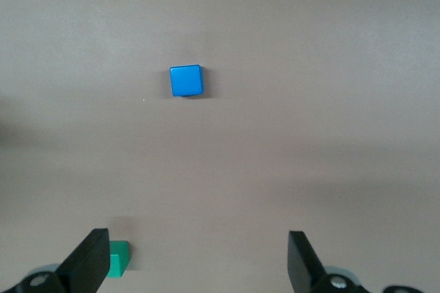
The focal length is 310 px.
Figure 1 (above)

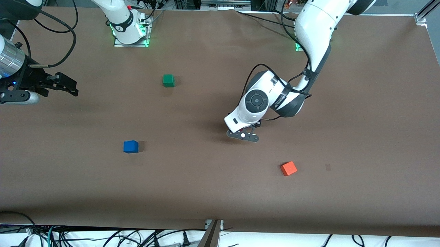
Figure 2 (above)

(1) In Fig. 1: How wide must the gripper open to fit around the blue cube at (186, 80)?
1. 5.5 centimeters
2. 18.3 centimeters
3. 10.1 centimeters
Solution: 1
